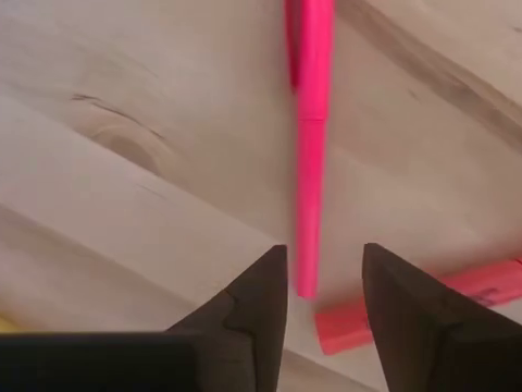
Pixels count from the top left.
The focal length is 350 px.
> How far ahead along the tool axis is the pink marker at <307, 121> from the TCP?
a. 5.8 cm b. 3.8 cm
b
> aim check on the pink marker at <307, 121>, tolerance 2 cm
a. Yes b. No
b
